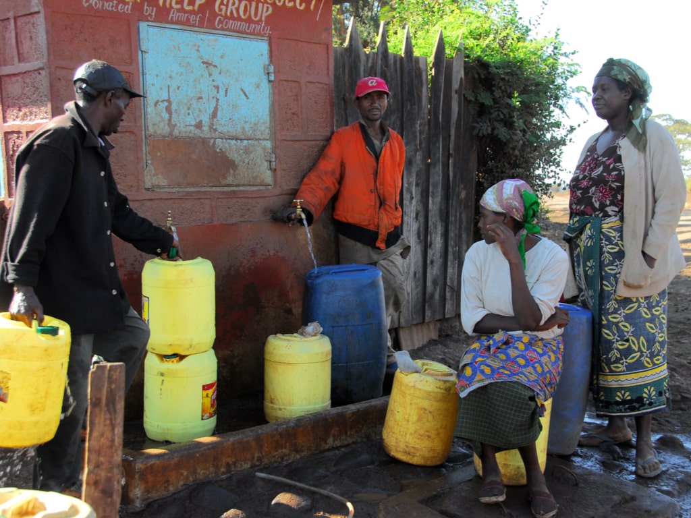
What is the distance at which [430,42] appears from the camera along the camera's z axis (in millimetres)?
6840

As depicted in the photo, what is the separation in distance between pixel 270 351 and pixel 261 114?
1641 mm

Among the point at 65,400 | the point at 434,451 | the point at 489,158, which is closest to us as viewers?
the point at 65,400

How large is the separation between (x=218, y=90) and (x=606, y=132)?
7.91 ft

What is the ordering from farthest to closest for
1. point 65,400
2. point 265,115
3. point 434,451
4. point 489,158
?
point 489,158, point 265,115, point 434,451, point 65,400

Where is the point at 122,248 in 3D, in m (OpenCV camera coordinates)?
(-1.36, -0.06, 4.25)

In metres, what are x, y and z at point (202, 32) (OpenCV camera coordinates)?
(-0.90, -1.44, 4.43)

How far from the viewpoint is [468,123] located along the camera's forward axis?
21.4 feet

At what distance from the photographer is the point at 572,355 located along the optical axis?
3.94m

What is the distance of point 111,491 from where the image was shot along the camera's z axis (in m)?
2.30

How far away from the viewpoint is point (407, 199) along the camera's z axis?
6.04 m

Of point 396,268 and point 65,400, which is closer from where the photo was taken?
point 65,400

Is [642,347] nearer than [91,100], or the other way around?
[91,100]

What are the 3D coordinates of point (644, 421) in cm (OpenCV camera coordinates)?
(172, 93, 402)

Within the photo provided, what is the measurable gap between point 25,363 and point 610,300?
9.94ft

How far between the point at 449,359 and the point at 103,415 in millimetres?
4217

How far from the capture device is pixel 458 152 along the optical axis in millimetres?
6434

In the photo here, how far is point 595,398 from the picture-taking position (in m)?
4.14

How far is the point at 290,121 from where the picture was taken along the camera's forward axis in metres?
4.88

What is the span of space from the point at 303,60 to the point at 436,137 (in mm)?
1730

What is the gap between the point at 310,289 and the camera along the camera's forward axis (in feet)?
14.7

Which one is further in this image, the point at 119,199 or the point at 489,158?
the point at 489,158

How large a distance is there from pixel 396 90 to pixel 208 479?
355 centimetres
